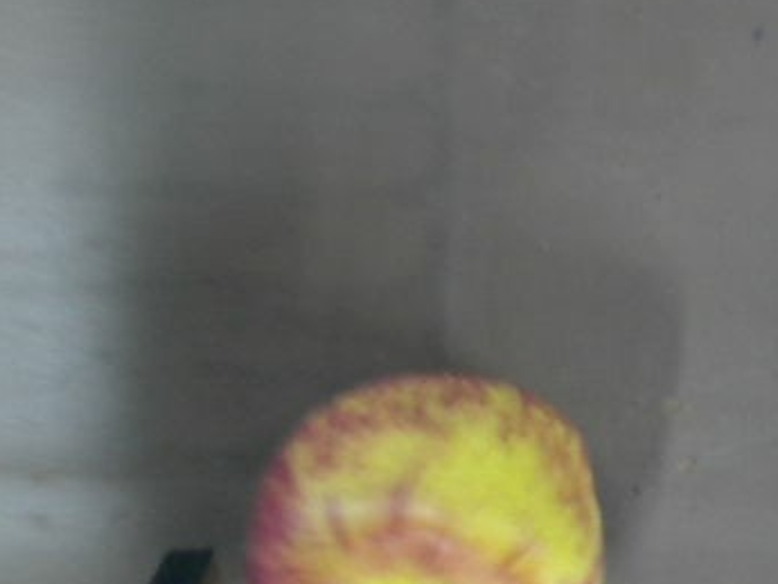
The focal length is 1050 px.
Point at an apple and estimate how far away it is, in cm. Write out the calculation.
Location: (422, 571)
Endpoints: (249, 577), (600, 577)
Apparent size = 600 − 249 = 351 px
Physical size ≈ 5.0 cm
Distance from the camera = focal length × physical size / apparent size = 1050 × 5.0 / 351 = 15.0 cm
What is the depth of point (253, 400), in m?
0.203
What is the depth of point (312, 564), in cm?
14.3
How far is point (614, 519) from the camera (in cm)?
20.8
